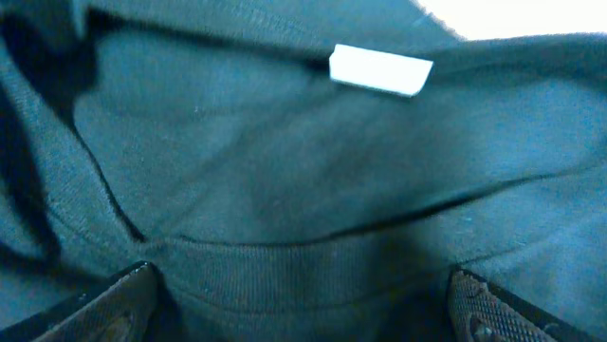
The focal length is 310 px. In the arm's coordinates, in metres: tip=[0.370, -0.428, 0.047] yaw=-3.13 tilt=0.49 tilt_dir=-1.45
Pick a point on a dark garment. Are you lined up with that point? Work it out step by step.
Dark garment: pixel (302, 190)
Going straight down, the gripper lands at: (304, 268)
Gap right in the picture ≈ -0.002 m
Gap up in the picture ≈ 0.027 m
Picture right, in the arm's axes = (cos(yaw), sin(yaw)) = (cos(-3.13), sin(-3.13)) = (-1.000, -0.012)
Picture up, in the arm's axes = (-sin(yaw), cos(yaw)) = (0.012, -1.000)
Move = gap right × picture right + gap up × picture up = -0.002 × (-1.000, -0.012) + 0.027 × (0.012, -1.000) = (0.002, -0.027) m
Target = tip + move = (0.370, -0.428) + (0.002, -0.027) = (0.372, -0.455) m
Length of the move = √(0.002² + (-0.027)²) = 0.027 m
Lined up (within 0.02 m)? 0.027 ≥ 0.02, so no
